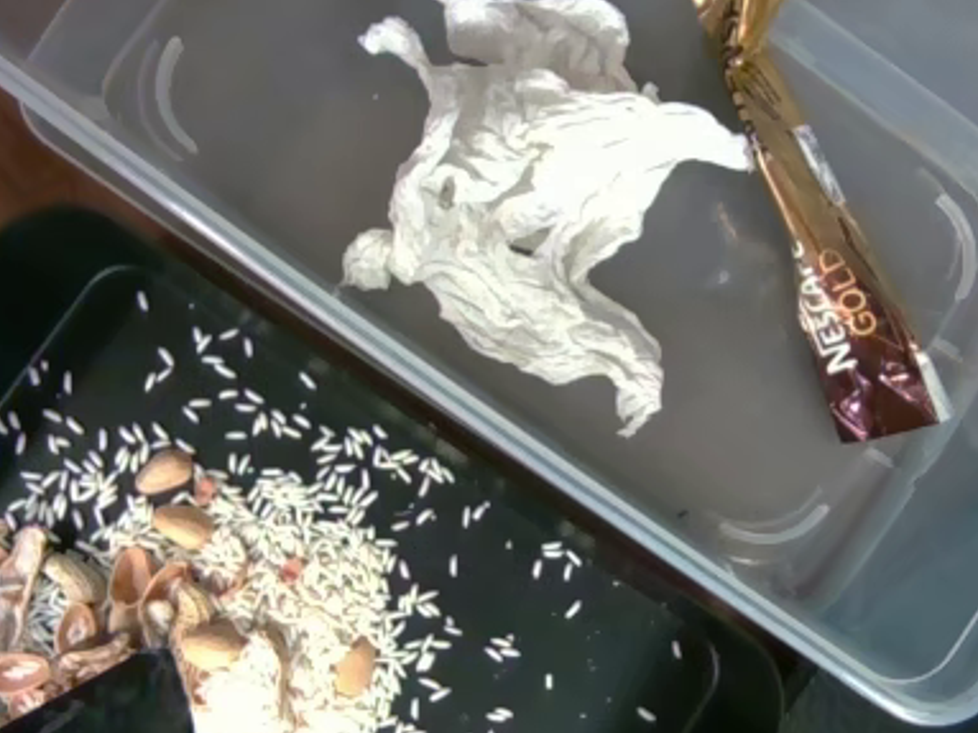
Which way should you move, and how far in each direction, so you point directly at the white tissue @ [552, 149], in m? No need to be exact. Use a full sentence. Depth aside, aligning with the white tissue @ [552, 149] needs a move of 0.01 meters left and 0.03 meters up.
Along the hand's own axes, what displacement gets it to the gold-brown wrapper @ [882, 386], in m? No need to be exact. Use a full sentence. The TCP reaches the gold-brown wrapper @ [882, 386] after a tool-frame translation of 0.09 meters right, 0.04 meters down and 0.17 meters forward.
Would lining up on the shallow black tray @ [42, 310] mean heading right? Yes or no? no
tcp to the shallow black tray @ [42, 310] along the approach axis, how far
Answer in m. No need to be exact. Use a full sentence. Ignoring sideways offset, the shallow black tray @ [42, 310] is ahead of the fingertips along the gripper's pointing direction by 0.18 meters.
